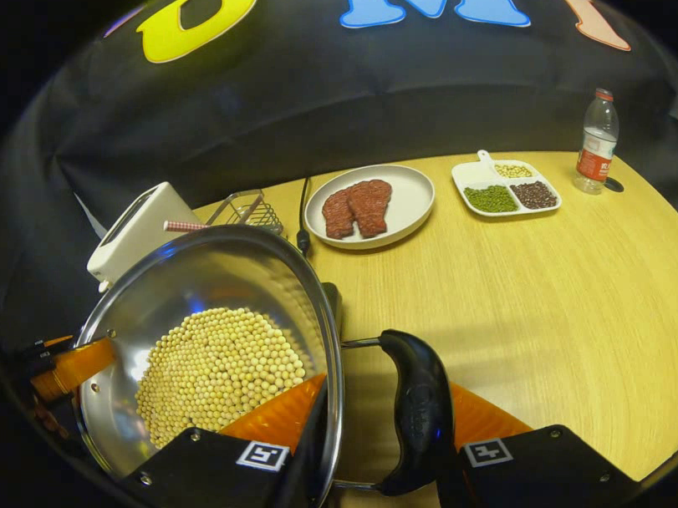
Query: Point to the divided dish.
Result: 507,189
Query: Depth of the surface at 298,147 from the viewer (cm)? Reply in plain English.
Result: 50.7 cm or so.
Query: Estimate the distance that separates the surface at 218,421 and the surface at 277,327. I need it in cm. Reply in plain English.
Result: Around 10.2 cm.
Query: Give the pixel coordinates of a pot.
Result: 210,354
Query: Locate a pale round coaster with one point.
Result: I can't see the pale round coaster here.
